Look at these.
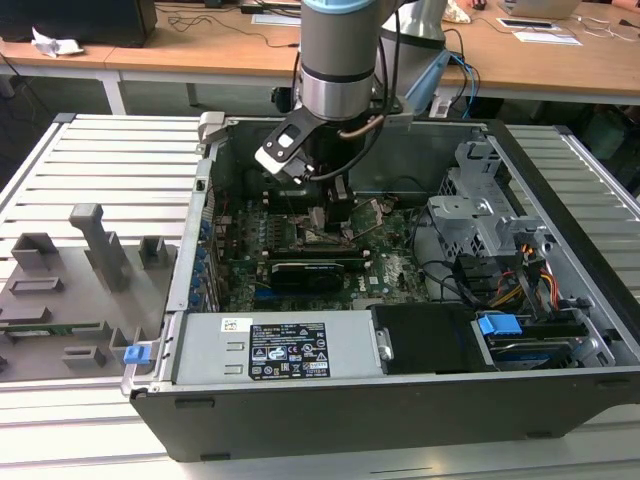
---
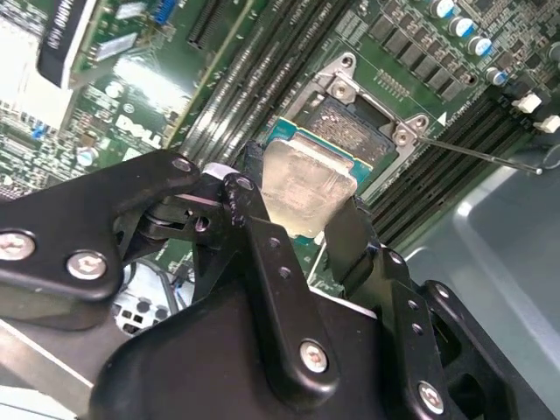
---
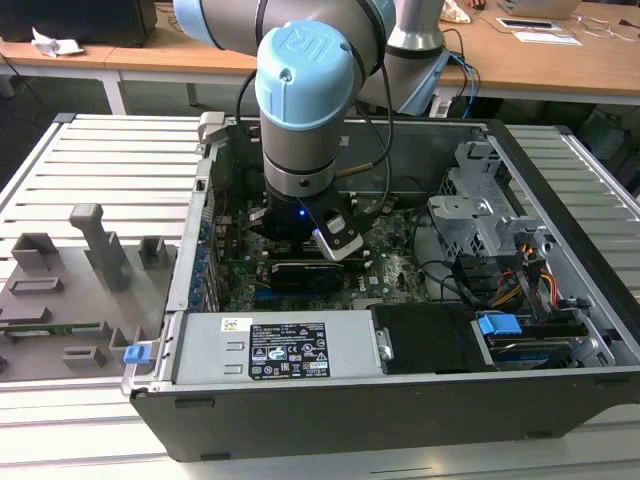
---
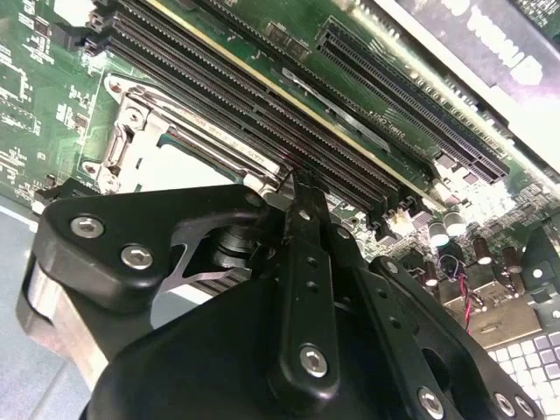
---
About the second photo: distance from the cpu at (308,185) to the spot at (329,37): 0.080 m.
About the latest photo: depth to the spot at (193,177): 0.163 m.
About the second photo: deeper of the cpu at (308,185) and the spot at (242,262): The cpu at (308,185).
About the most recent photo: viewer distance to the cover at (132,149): 0.159 m.
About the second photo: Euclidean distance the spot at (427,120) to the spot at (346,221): 0.092 m.
